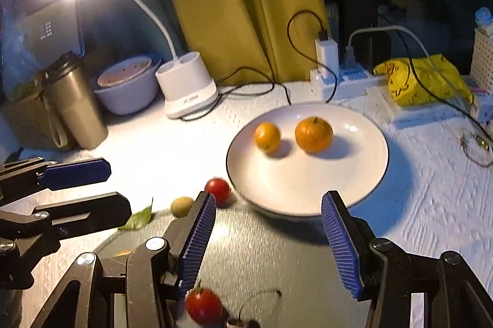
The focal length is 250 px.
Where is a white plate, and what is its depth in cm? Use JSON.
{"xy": [352, 177], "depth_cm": 25.1}
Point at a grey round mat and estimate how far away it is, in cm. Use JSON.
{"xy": [283, 254], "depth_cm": 19.9}
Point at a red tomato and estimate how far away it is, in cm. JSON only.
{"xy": [203, 307], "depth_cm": 14.3}
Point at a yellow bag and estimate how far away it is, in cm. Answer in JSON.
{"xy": [424, 77], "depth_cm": 28.1}
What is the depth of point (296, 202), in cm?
24.0
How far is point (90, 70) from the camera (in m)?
0.42
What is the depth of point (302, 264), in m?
0.19
